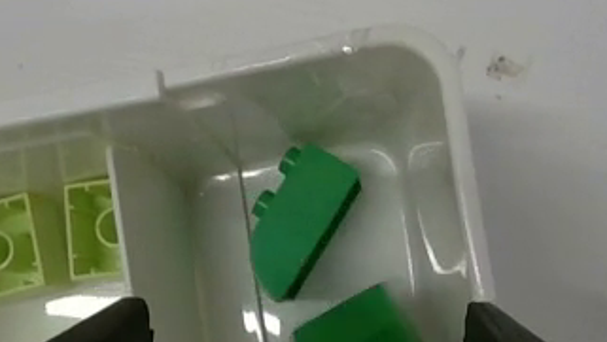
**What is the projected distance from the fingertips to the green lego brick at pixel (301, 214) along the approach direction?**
0.068 meters

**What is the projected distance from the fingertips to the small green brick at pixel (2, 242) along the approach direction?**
0.075 meters

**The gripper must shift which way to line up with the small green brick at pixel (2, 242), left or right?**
Left

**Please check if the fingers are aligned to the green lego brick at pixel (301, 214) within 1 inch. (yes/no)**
No

